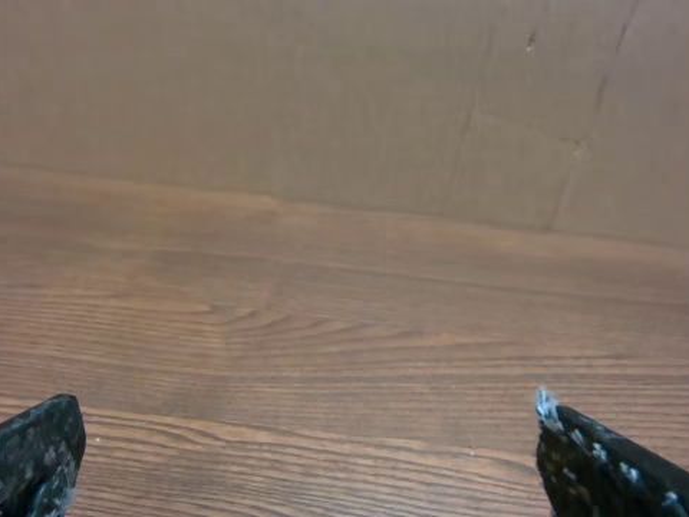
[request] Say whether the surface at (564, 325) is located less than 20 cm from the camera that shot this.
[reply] nope
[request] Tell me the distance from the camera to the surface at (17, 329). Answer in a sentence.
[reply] I'd estimate 34.0 cm.
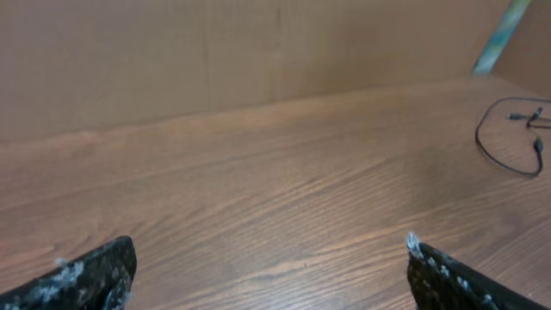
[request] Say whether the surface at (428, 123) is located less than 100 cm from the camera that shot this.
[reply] yep
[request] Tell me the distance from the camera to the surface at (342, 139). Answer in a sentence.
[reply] I'd estimate 55.5 cm.
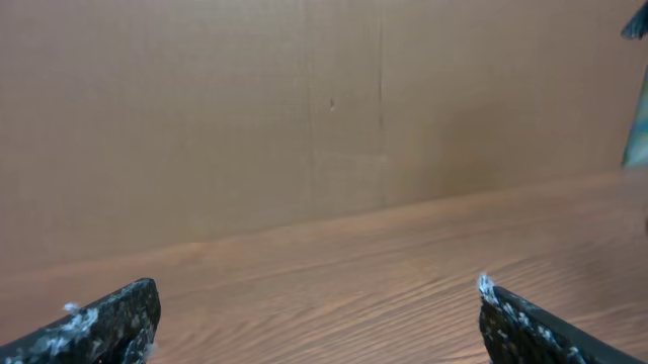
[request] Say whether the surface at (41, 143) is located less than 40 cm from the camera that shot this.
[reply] nope
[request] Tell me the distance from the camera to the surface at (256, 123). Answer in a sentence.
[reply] I'd estimate 59.4 cm.
